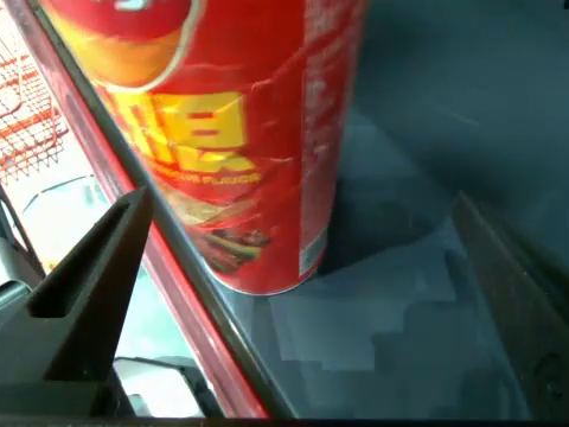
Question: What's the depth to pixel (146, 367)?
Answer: 84.8 centimetres.

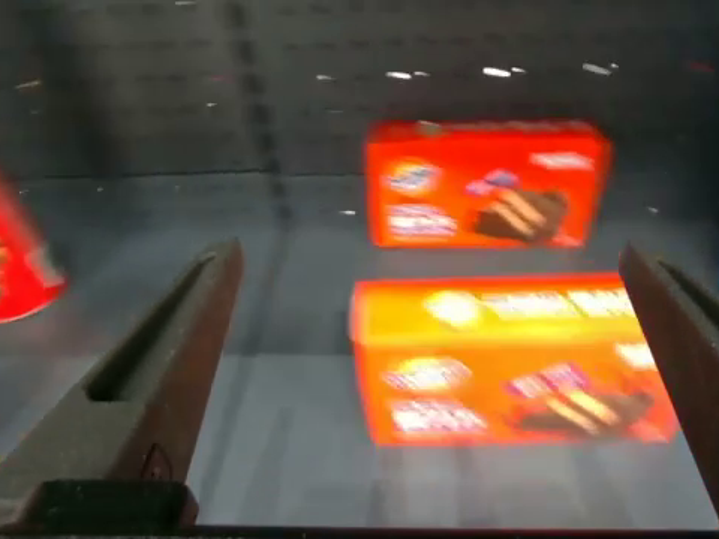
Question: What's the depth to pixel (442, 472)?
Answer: 28.7 centimetres.

